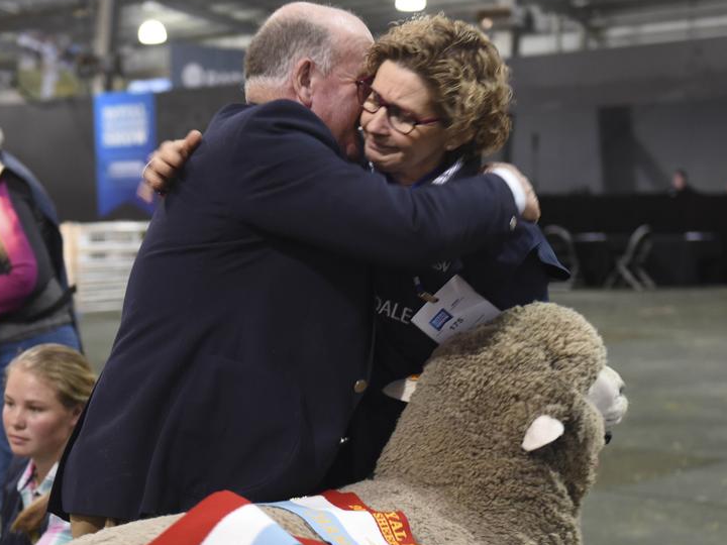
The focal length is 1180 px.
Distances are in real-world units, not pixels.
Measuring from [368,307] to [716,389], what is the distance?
712 centimetres

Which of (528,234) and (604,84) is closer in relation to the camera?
(528,234)

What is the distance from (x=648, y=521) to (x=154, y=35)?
1935 cm

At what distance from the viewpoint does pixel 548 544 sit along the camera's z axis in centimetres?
200

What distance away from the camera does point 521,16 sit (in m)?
18.7

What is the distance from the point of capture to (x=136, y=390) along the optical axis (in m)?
1.89

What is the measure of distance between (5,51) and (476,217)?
32.3 metres

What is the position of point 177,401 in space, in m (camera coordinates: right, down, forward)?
(-0.30, 0.21, 1.86)

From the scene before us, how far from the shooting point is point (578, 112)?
26655mm

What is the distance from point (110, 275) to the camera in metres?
16.2

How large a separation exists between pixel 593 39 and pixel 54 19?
14.0 meters

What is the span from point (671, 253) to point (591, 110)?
7891 millimetres

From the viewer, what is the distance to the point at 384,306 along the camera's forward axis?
205 cm

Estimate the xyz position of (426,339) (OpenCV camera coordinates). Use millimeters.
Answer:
(111, 119, 2093)

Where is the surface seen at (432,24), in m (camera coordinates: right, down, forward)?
(0.11, -0.41, 1.97)

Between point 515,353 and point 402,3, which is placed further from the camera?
point 402,3

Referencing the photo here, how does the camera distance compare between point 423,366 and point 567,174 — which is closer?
point 423,366

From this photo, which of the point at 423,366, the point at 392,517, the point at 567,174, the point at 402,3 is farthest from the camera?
the point at 567,174

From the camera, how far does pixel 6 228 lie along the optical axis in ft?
12.1

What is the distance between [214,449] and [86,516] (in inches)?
11.5

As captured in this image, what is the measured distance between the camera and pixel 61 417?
3.12m

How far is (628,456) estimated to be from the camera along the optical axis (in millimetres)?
6434

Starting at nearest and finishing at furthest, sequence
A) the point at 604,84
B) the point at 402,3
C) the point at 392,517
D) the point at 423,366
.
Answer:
the point at 392,517, the point at 423,366, the point at 604,84, the point at 402,3
